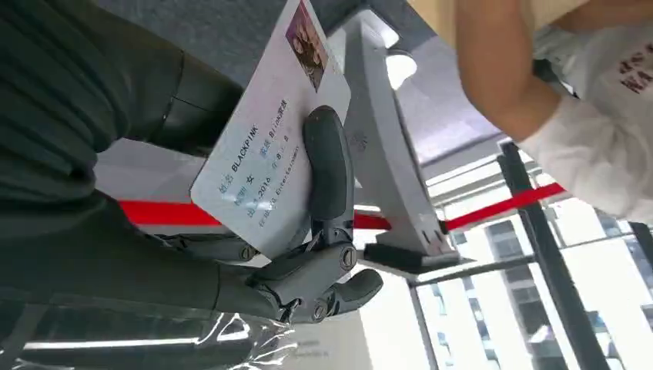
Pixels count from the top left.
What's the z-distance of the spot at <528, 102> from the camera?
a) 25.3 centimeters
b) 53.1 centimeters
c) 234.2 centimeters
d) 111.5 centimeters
b
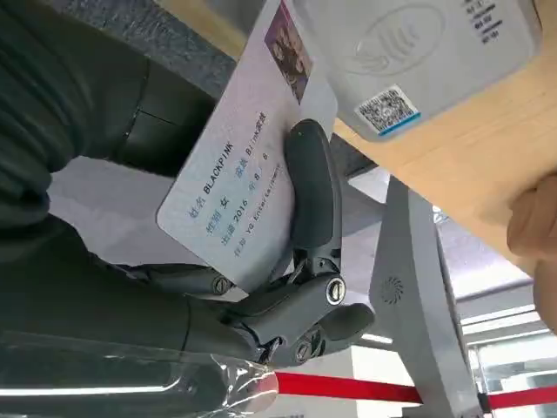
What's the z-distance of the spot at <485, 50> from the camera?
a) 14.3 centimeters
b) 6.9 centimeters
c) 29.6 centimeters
a
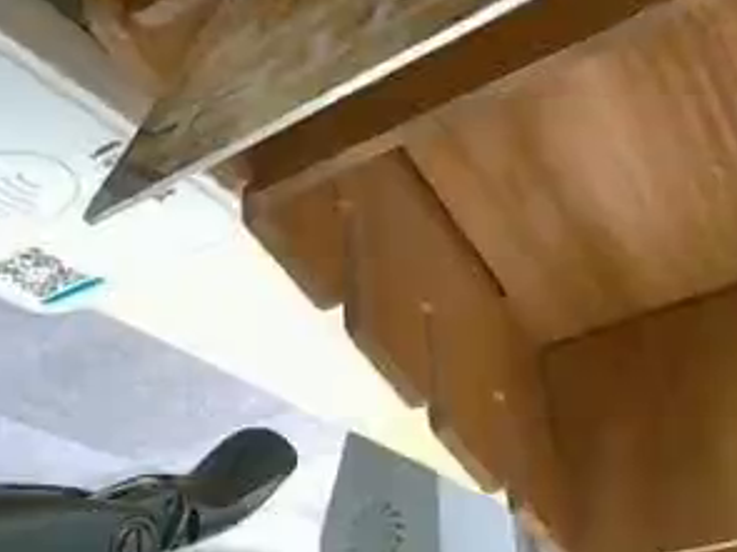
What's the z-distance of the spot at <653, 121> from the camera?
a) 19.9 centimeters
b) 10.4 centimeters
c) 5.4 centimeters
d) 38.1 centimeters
a
